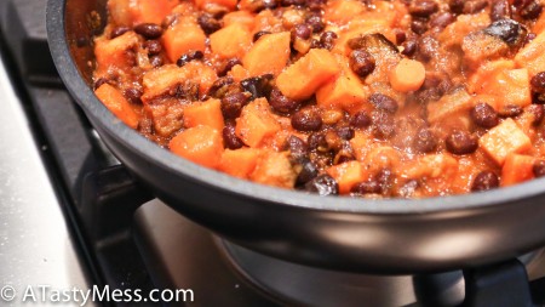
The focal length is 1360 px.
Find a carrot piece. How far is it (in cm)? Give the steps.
Position in the image: (308, 74)
Endpoints: (280, 91), (334, 57)
Size in the image = √((334 − 280)² + (91 − 57)²) = 64 px
Real size ≈ 2.7 cm
Distance = focal length × real size ÷ size in the image = 1360 × 2.7 ÷ 64 = 57.4 cm
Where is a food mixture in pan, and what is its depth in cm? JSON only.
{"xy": [394, 52], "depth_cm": 58.4}
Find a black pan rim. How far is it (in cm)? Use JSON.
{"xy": [386, 205], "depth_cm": 45.4}
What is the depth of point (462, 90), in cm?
57.1
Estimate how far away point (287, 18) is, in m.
0.608
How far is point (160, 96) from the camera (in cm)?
57.5
